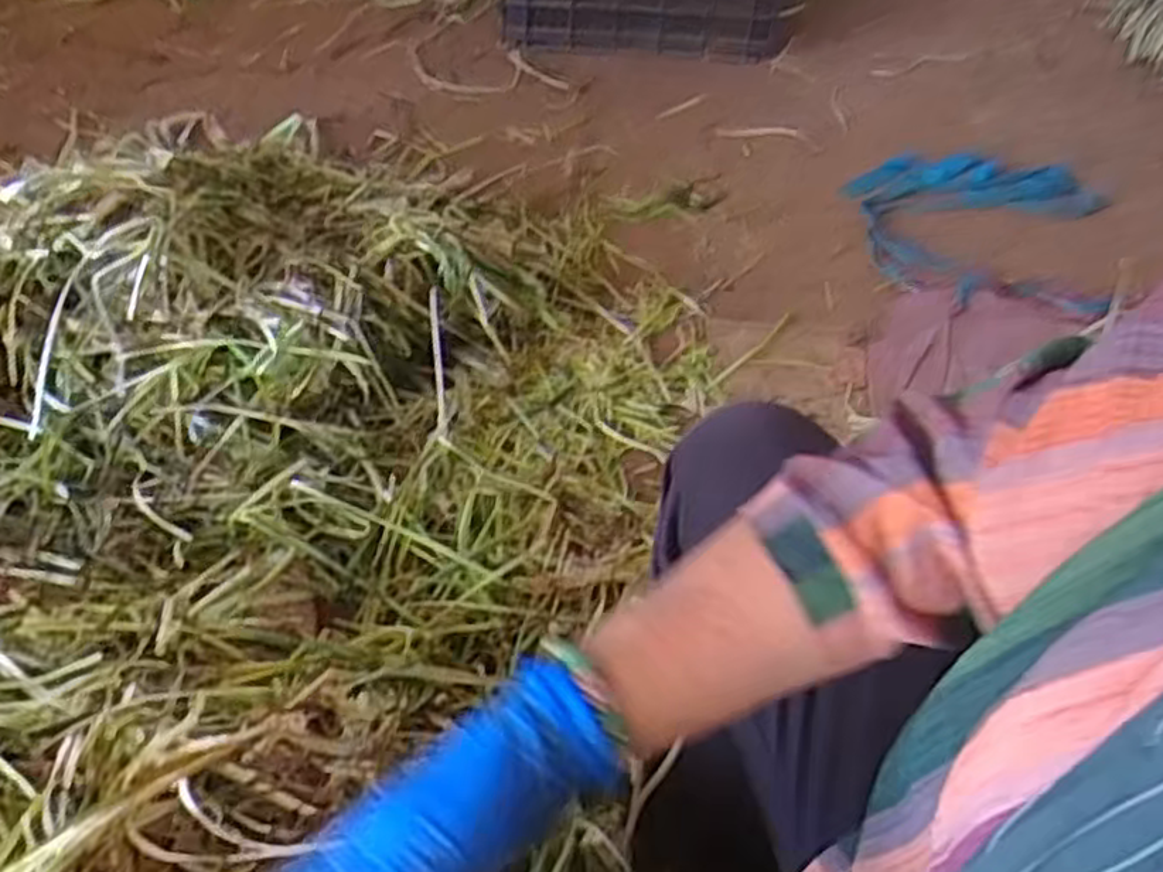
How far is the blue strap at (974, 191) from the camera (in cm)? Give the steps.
Endpoints: (851, 179), (1093, 214)
Real size: about 35.1 cm
Size in the image = sqrt((1093 - 851)^2 + (214 - 179)^2) = 245 px
Focal length: about 970 px
Depth = focal length * real size / size in the image = 970 * 35.1 / 245 = 139.0 cm
